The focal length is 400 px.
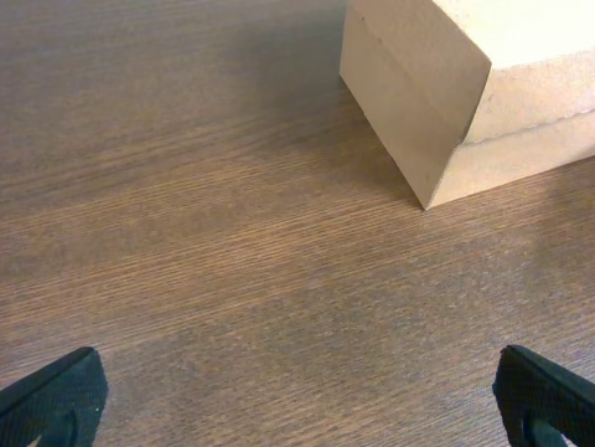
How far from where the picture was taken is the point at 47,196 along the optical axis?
0.245 m

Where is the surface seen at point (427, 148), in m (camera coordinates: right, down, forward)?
(0.070, -0.040, 0.215)

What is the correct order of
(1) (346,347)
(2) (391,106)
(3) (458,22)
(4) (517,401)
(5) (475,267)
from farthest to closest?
(2) (391,106) > (5) (475,267) > (1) (346,347) > (3) (458,22) > (4) (517,401)

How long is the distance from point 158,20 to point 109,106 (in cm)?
10.6

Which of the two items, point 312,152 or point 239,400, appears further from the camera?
point 312,152

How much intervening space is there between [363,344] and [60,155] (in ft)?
0.730

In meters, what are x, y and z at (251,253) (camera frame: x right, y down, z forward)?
(-0.025, 0.017, 0.223)

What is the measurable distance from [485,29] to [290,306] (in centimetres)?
15.3

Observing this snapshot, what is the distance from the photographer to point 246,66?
1.017 ft

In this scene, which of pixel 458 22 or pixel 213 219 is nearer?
pixel 458 22

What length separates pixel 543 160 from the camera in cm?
23.8

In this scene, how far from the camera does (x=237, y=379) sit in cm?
18.9

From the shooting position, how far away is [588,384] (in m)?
0.071

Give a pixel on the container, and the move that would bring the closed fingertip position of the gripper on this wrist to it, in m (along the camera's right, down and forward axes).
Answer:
(503, 87), offset (0.083, -0.089, 0.066)

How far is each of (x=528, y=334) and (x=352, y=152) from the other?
145 mm

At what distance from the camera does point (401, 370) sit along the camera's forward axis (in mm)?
190

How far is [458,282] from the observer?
214mm

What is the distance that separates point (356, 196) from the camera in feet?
0.800
